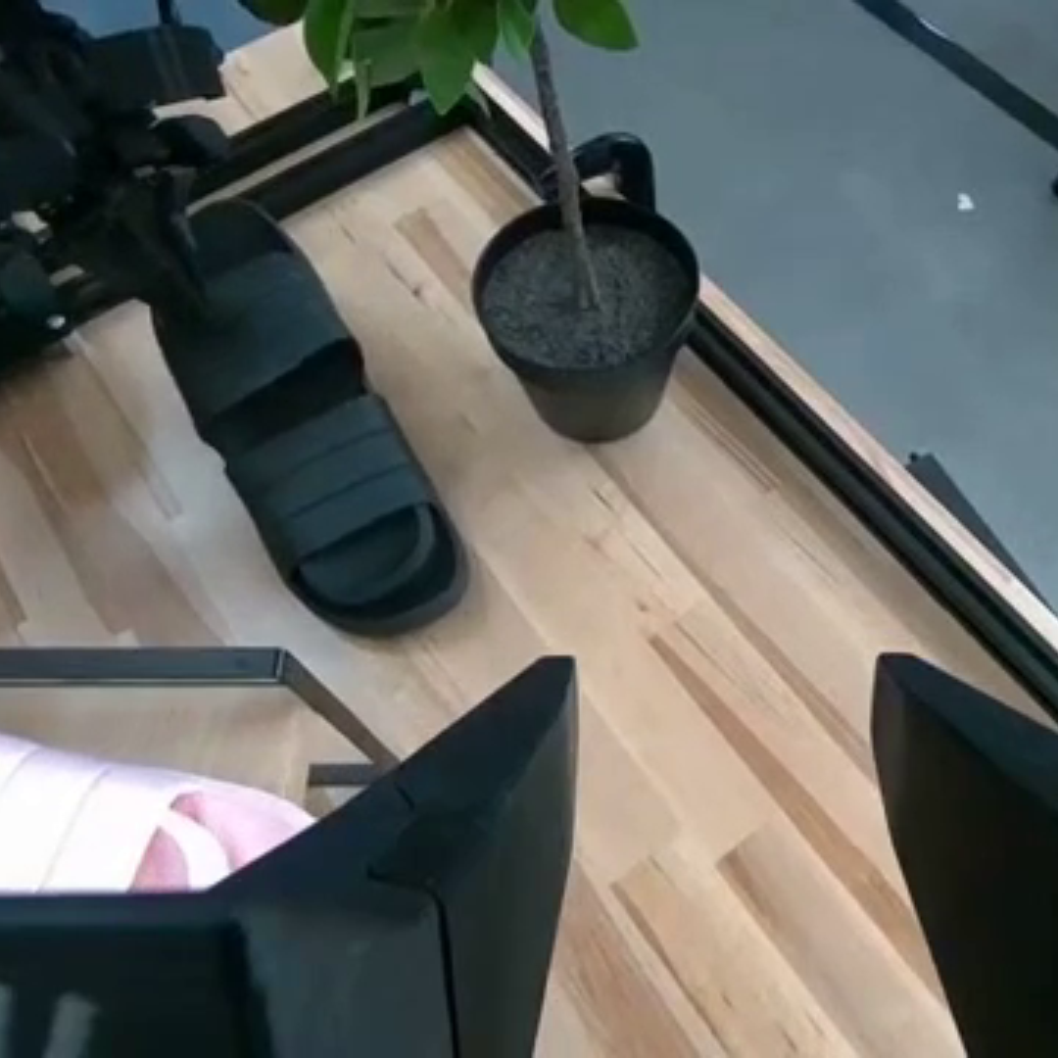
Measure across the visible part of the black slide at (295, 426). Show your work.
Real span ≈ 8.6 cm
Opposite edges: (226, 464), (366, 389)
Span in the image = √((366 − 226)² + (464 − 389)²) = 159 px
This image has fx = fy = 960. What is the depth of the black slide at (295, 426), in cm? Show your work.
Depth = focal length × real span ÷ span in the image = 960 × 8.6 ÷ 159 = 51.9 cm
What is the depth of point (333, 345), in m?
0.507
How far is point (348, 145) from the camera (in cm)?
68.4
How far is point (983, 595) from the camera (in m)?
0.517
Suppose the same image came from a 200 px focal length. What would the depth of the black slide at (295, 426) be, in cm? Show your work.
Depth = focal length × real span ÷ span in the image = 200 × 8.6 ÷ 159 = 10.8 cm
